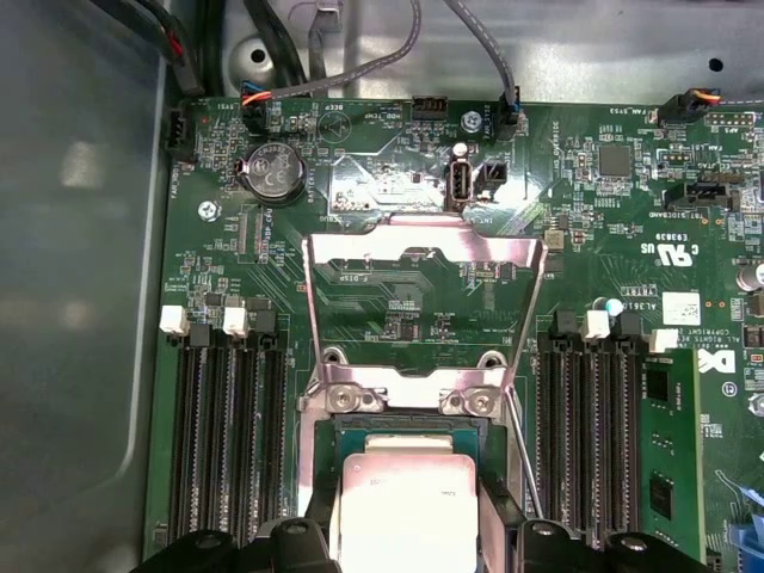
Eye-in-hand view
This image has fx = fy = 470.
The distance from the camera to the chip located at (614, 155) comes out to 17 cm.
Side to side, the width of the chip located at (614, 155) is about 1 cm.
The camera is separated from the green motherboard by 17 cm.
